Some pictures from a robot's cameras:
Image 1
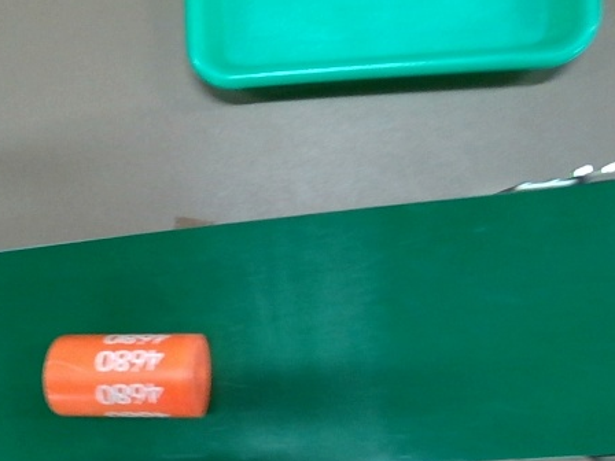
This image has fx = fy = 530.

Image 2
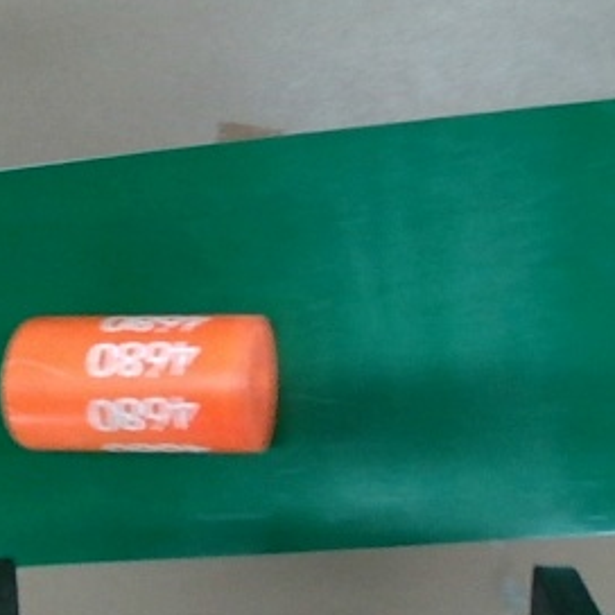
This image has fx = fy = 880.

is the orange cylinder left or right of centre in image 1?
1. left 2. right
1
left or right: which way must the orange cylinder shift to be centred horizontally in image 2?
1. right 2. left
1
